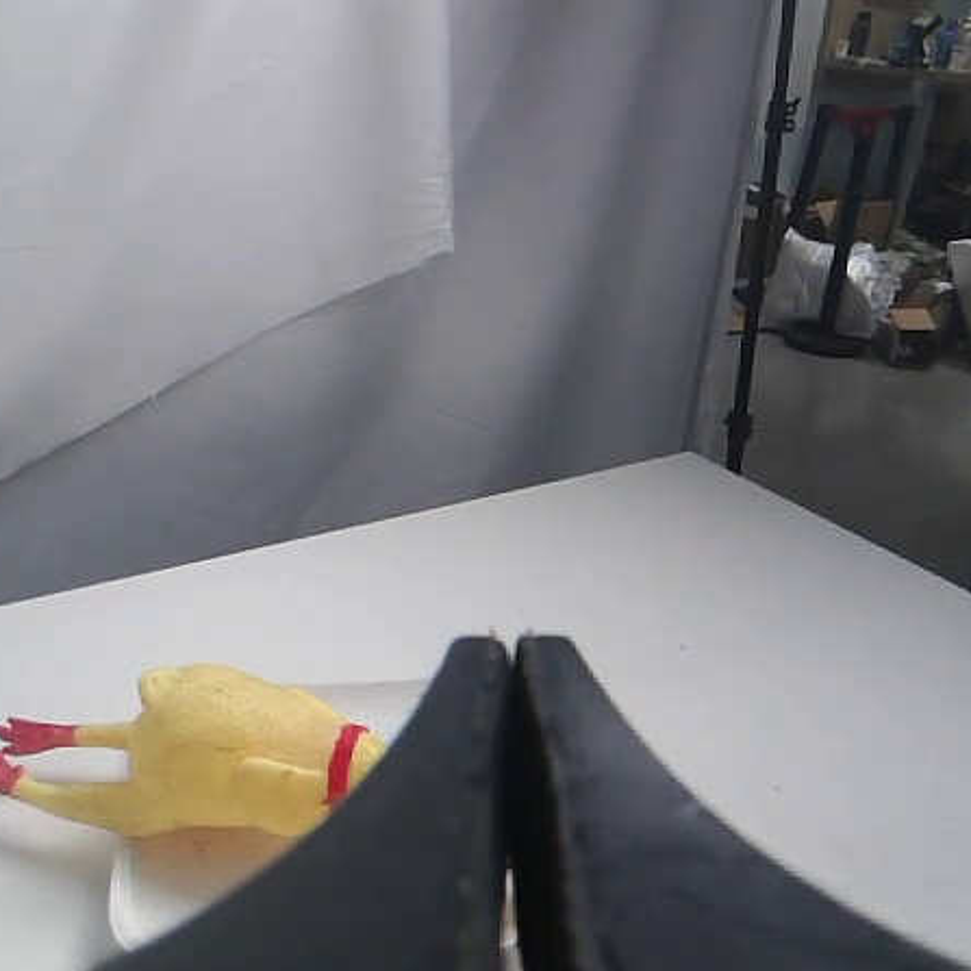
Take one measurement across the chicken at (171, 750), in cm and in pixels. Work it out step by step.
True size ~ 8.1 cm
Edges: (171, 670), (171, 828)
Apparent size = 828 - 670 = 158 px
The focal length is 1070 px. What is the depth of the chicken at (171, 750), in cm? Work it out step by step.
Depth = focal length * true size / apparent size = 1070 * 8.1 / 158 = 54.9 cm
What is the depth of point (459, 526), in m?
0.990
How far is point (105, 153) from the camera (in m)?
0.931
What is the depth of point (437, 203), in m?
1.124
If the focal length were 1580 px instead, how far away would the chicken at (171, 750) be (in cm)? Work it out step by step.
Depth = focal length * true size / apparent size = 1580 * 8.1 / 158 = 81.0 cm
